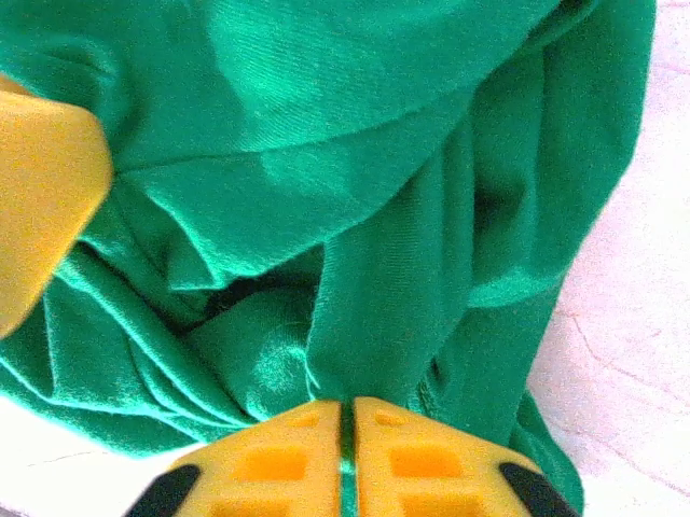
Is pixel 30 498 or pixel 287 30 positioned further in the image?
pixel 30 498

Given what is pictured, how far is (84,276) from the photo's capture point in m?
0.098

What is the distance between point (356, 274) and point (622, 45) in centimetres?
9.8

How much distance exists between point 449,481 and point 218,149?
0.075m

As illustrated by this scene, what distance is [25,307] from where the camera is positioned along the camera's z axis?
6.9 centimetres

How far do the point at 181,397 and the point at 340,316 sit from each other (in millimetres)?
54

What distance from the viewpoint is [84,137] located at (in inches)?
3.02

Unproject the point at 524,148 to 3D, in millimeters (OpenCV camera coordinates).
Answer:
(50, -30, 114)

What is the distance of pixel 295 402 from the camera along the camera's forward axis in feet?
0.357

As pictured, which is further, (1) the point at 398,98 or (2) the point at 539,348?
(2) the point at 539,348

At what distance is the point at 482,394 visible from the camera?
123mm

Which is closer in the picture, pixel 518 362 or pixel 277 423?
pixel 277 423

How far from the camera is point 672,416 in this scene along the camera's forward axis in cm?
12.8

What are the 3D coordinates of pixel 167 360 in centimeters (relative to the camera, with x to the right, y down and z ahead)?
(-4.4, 2.6, 10.8)

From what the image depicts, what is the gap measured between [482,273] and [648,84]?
8.3cm

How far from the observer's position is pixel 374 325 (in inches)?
3.79

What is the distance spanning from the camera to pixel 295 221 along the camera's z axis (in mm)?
89
